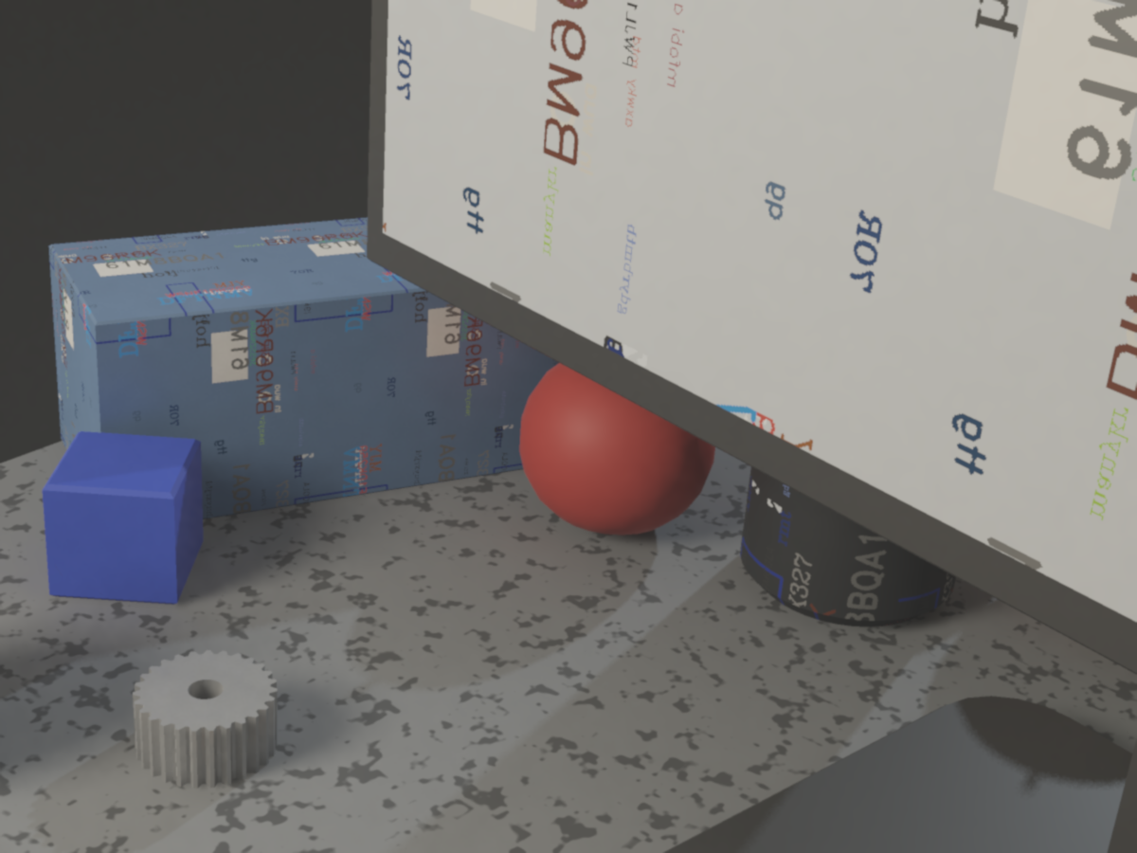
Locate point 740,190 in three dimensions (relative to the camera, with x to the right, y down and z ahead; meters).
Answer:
(0.040, -0.055, 0.399)

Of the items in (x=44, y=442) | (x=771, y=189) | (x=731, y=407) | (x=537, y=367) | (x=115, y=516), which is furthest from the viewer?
(x=44, y=442)

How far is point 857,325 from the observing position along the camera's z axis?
38.1 centimetres

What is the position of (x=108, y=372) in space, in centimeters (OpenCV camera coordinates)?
(-13.9, -1.6, 52.0)

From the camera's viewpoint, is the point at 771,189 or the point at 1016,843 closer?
the point at 771,189

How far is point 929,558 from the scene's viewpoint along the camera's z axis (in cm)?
38.1

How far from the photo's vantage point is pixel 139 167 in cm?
340.8

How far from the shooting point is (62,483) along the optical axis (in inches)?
19.43

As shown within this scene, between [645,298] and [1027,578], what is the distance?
0.123 m

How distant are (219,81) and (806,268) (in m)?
3.824

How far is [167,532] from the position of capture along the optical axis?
0.498 metres

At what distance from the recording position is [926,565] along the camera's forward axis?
515 millimetres

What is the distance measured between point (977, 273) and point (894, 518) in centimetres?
6.3

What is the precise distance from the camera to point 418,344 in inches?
22.20

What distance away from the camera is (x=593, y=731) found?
18.40 inches

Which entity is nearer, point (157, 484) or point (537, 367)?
point (157, 484)

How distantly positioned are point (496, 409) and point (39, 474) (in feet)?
0.508
